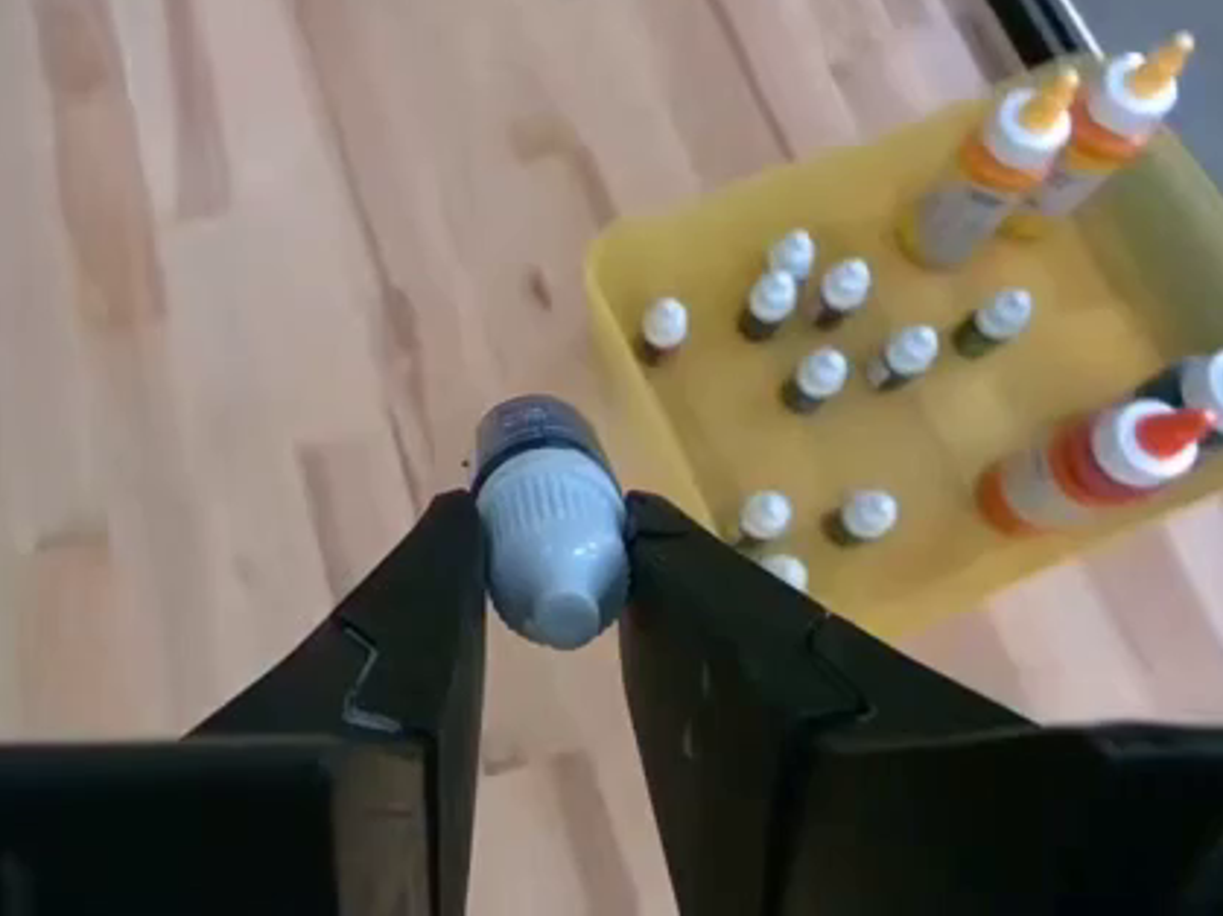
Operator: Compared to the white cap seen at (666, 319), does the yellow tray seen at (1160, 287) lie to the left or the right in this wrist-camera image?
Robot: right
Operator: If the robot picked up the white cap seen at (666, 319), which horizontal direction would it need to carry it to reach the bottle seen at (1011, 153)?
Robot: right
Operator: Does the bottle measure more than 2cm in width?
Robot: yep
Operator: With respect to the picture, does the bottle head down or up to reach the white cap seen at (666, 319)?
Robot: down
